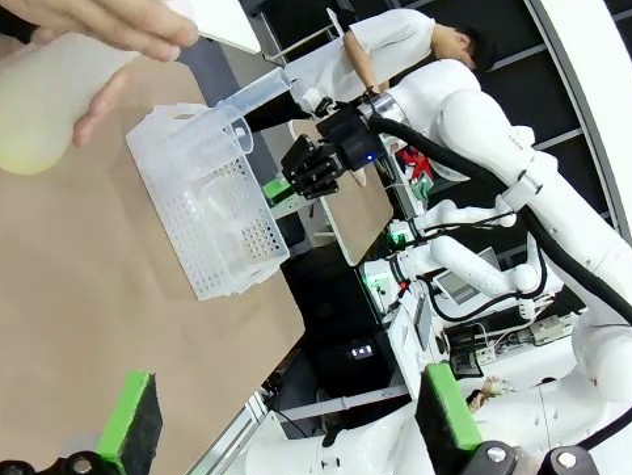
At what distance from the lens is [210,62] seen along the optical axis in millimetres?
3295

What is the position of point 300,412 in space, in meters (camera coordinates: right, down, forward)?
(-0.064, 0.799, 2.066)

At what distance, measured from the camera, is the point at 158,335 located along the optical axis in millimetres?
563

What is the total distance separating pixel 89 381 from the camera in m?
0.44

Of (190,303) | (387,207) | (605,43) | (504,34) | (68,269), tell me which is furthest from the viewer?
(504,34)

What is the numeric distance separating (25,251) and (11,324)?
82 mm

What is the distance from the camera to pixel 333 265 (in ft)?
6.84

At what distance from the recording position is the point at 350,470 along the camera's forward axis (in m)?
0.73

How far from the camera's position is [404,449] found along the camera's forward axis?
0.67 metres

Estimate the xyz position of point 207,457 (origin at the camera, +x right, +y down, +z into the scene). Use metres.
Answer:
(-0.183, 0.377, 0.739)

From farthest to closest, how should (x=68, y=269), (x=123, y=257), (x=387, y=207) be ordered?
(x=387, y=207) > (x=123, y=257) > (x=68, y=269)

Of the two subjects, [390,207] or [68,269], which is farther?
[390,207]

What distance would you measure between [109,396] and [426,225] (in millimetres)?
2388

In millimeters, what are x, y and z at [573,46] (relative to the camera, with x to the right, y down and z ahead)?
(2434, -1791, 3754)

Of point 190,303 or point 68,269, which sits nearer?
point 68,269

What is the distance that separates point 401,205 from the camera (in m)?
3.76

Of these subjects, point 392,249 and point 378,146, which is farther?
point 392,249

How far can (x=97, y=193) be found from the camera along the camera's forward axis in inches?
21.79

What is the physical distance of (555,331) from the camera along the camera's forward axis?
442.5 cm

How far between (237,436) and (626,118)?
14.964ft

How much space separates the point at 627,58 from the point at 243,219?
4.51 m

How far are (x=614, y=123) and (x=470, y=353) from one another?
8.815 feet

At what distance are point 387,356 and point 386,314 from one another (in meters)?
0.77
